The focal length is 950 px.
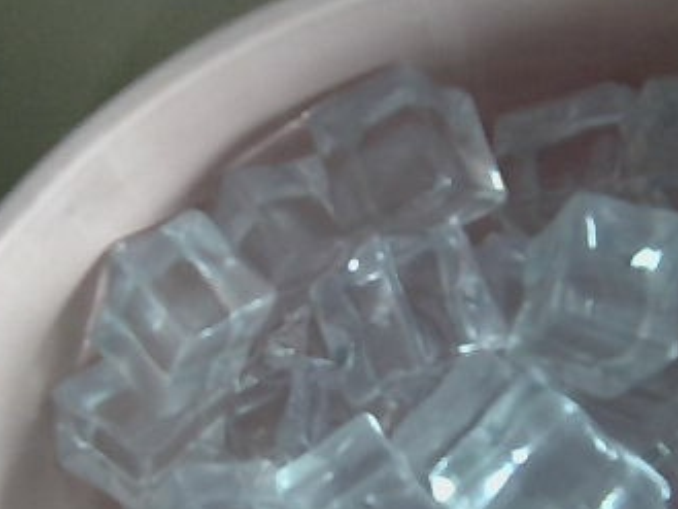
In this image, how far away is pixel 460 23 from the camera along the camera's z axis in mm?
133

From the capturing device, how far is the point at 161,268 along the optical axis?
15.3cm

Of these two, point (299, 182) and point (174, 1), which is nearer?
point (299, 182)

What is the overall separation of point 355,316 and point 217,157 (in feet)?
0.112

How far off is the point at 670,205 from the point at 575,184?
1.5cm

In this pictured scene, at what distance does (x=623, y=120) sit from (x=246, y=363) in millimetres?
74

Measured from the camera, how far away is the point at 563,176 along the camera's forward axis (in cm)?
15.9

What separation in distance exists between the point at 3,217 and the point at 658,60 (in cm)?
9.9

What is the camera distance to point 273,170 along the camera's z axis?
0.508 feet

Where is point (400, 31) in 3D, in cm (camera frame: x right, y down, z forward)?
(0.8, -3.0, 13.1)

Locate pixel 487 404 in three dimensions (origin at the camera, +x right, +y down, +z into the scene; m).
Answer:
(0.023, 0.023, 0.146)

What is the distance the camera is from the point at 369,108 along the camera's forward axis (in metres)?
0.150

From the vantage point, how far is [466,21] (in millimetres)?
132

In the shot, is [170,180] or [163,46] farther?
[163,46]

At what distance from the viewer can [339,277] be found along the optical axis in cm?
15.6

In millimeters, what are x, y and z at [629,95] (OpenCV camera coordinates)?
(47, -25, 157)

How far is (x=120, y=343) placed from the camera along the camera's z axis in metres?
0.155

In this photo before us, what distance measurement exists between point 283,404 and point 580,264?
0.183 feet

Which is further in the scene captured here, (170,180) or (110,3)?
(110,3)

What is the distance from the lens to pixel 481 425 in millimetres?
144

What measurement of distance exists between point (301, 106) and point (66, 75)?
0.270 feet
